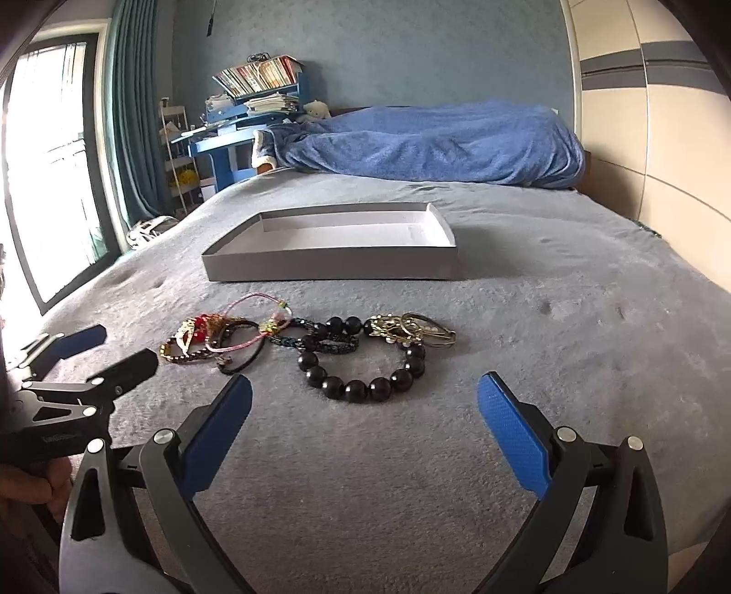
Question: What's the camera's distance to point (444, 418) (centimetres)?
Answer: 14.7 cm

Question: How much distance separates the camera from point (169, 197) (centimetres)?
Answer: 170.5 cm

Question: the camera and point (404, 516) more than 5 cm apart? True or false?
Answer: true

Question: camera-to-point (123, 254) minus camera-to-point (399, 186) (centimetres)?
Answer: 77.5 cm

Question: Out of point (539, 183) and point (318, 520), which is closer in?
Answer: point (318, 520)

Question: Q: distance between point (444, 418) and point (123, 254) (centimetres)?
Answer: 230.8 cm

